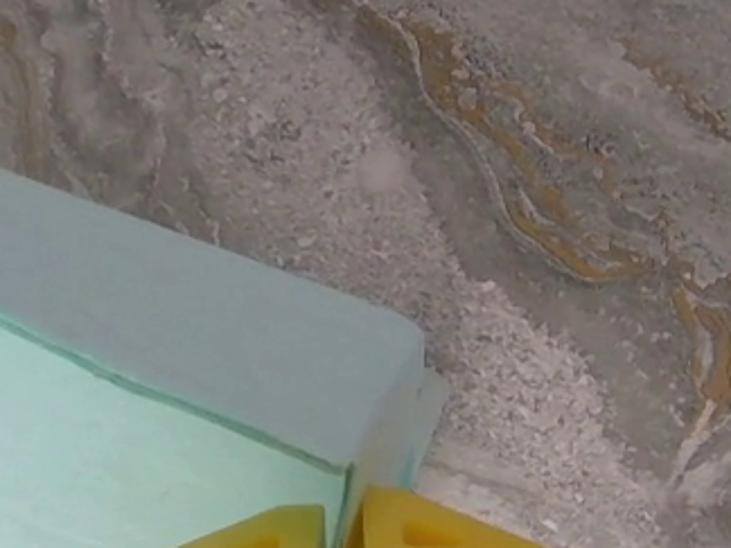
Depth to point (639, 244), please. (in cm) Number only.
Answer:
22.1
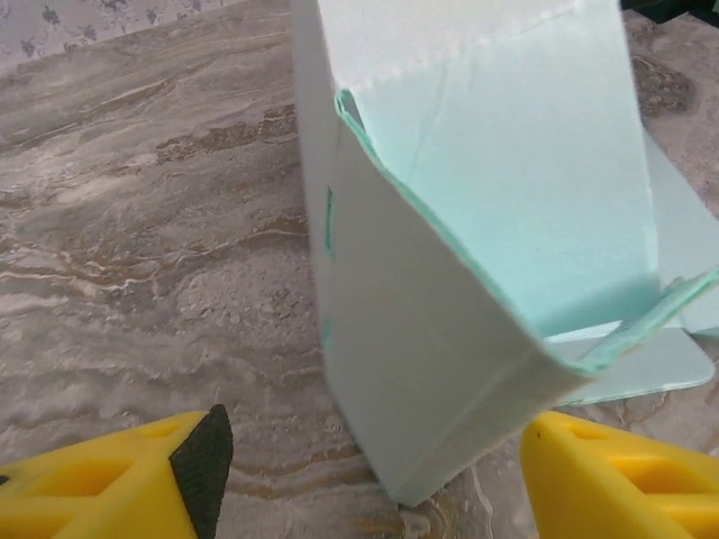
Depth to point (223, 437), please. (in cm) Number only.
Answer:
9.2
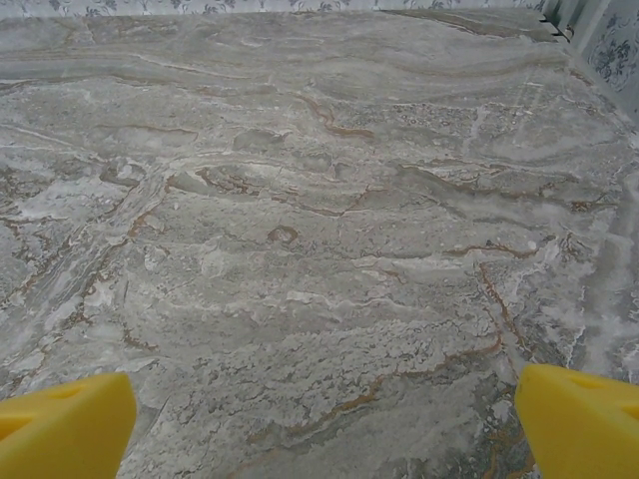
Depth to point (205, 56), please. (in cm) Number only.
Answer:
30.7
